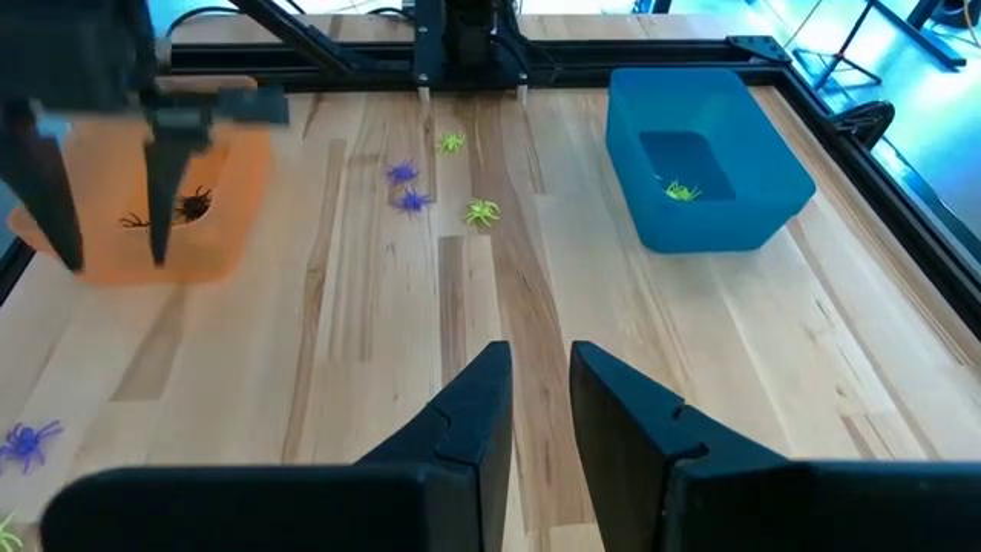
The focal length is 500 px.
[request] Whether the yellow-green plastic spider located at column 482, row 209 is to the gripper's right. Answer in JSON.
[reply] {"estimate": false}
[request] Figure out the distance from the fingertips to the green spider located at column 451, row 143. Measure in cm. Answer in JSON.
[reply] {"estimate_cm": 42.1}
[request] Please state the horizontal and vertical adjustment that aligns the gripper's axis with the purple spider located at column 22, row 445. Measure in cm. Answer in JSON. Use signs: + is right and down.
[reply] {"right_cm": -30.1, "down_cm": 14.5}
